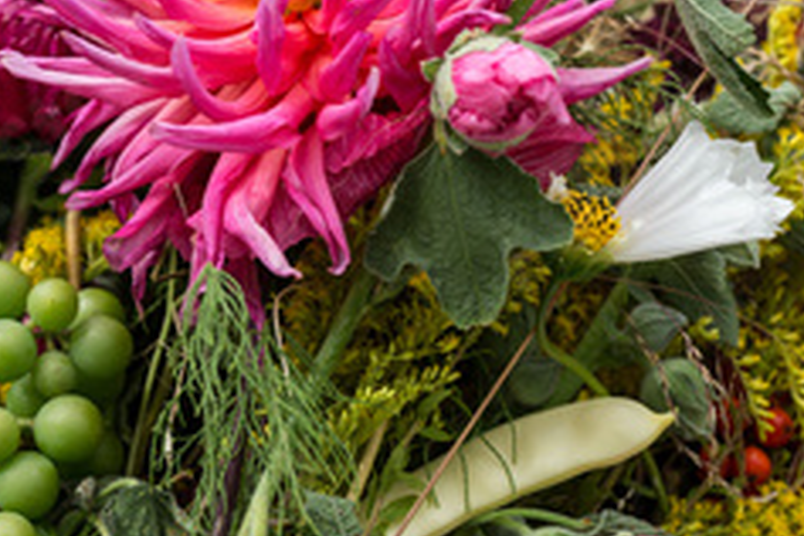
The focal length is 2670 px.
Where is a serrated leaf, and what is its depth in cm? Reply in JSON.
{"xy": [466, 228], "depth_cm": 54.9}
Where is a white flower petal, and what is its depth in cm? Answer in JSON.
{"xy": [700, 201], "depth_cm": 57.9}
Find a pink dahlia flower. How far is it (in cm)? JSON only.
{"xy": [269, 49], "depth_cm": 54.6}
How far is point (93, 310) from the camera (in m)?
0.63
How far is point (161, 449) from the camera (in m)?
0.62
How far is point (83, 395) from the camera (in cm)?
62.5
